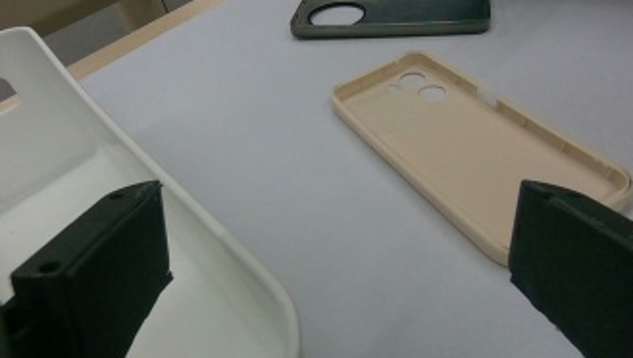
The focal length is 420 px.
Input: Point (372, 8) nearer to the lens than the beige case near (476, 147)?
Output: no
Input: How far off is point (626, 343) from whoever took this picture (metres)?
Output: Around 0.070 m.
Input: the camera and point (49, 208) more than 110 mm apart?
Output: yes
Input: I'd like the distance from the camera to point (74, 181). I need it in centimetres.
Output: About 28.2 cm.
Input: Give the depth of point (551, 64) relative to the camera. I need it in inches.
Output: Its depth is about 11.5 in.
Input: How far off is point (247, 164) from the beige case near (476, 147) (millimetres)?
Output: Close to 140 mm.
